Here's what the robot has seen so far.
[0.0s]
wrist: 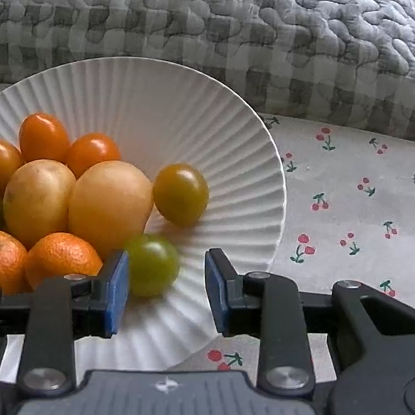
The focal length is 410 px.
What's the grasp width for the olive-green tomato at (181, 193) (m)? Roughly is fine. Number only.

0.03

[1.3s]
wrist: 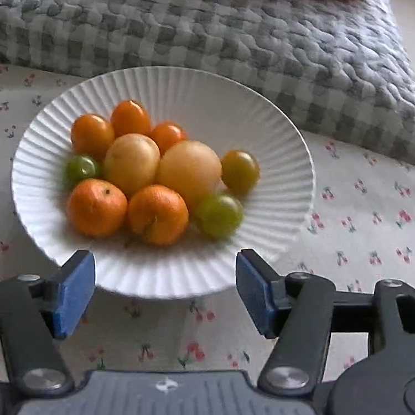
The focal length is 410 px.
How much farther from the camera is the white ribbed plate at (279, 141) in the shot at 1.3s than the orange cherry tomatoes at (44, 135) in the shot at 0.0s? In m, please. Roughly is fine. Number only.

0.08

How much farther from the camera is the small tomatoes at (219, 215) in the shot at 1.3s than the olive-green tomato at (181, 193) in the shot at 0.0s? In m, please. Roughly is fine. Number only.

0.05

